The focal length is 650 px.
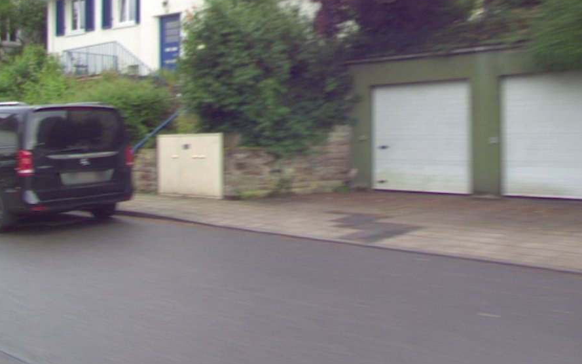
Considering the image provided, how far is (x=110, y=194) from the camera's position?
10.4m

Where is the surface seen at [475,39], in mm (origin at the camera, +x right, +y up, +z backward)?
(3550, 2647, -12156)

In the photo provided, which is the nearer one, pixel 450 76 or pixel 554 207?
pixel 554 207

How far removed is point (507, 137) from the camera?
39.1 feet

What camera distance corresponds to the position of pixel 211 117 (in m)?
13.6

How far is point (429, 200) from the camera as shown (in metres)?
11.1

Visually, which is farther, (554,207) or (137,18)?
(137,18)

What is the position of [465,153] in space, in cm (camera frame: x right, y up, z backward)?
(342, 53, -1256)

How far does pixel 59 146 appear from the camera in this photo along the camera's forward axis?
9.90 metres

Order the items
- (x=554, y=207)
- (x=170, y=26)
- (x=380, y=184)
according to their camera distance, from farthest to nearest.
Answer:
(x=170, y=26) → (x=380, y=184) → (x=554, y=207)

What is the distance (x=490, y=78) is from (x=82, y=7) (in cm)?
2161

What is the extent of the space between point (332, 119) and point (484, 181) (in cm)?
368

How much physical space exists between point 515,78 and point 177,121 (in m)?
9.18

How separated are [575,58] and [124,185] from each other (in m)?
7.58

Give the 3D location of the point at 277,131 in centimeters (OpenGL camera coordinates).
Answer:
(-26, 98, -1319)

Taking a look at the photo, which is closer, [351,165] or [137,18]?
[351,165]

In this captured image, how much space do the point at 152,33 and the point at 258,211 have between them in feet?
47.4

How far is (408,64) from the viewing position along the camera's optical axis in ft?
43.1

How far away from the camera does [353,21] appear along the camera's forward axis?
48.2 ft

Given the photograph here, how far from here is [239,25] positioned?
41.3 ft

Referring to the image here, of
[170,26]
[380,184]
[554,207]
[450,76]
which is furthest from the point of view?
[170,26]

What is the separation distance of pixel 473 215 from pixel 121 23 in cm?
1943

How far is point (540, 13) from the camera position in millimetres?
11447
